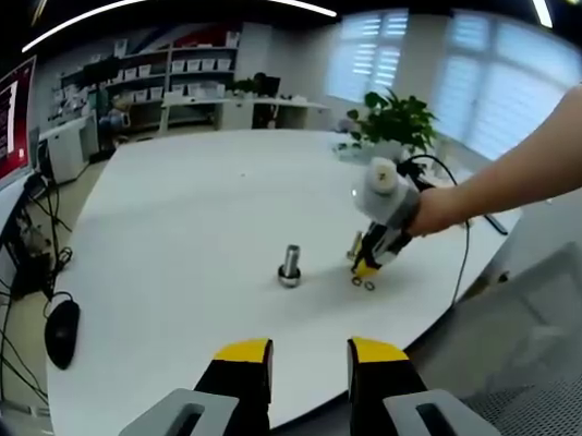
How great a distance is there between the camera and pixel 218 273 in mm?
352

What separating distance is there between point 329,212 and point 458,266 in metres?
0.351

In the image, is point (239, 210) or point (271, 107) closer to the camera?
point (239, 210)

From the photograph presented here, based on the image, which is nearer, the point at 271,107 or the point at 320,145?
the point at 320,145

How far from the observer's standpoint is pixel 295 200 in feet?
1.921

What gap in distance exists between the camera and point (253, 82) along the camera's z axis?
3271mm

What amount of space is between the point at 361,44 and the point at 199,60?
144.90 inches

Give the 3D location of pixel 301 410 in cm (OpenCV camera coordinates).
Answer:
(0.7, 21.1, 19.1)

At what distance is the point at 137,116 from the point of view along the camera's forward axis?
4.298 meters

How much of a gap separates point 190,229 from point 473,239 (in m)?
0.797

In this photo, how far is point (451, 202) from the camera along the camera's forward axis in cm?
24.2

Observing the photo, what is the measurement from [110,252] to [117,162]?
0.578m

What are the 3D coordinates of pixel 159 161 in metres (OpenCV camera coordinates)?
(-0.475, -0.210, 0.725)

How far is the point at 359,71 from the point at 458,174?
9.840ft

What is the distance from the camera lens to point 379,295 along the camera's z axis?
349mm

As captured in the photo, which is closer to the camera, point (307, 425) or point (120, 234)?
point (307, 425)

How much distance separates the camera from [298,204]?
0.566 metres

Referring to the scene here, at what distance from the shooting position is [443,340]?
27.3cm

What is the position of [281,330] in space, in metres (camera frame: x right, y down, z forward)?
(-0.014, 0.148, 0.281)

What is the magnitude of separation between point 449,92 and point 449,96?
59mm

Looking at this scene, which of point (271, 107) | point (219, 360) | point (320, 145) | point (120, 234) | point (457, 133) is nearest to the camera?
point (219, 360)

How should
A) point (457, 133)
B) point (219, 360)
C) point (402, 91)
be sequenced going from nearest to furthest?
point (219, 360) < point (457, 133) < point (402, 91)

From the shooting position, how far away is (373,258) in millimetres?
336
